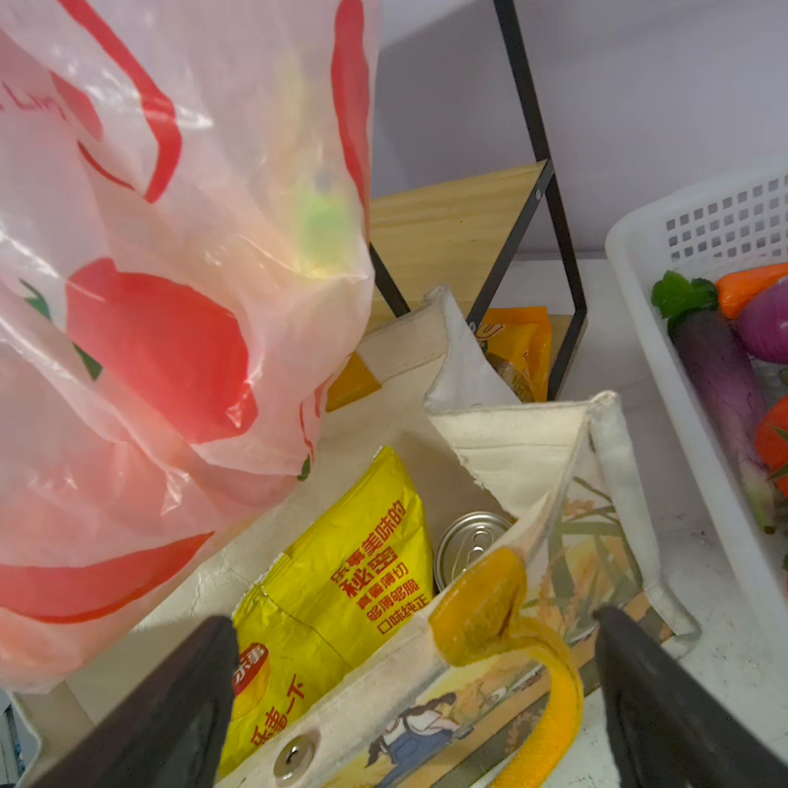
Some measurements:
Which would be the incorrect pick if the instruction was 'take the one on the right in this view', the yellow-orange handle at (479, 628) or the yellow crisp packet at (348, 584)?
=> the yellow crisp packet
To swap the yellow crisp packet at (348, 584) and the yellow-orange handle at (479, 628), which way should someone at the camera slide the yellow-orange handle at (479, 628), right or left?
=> left
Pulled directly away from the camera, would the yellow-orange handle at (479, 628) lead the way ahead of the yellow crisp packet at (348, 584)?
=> no
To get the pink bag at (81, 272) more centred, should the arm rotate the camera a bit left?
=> yes
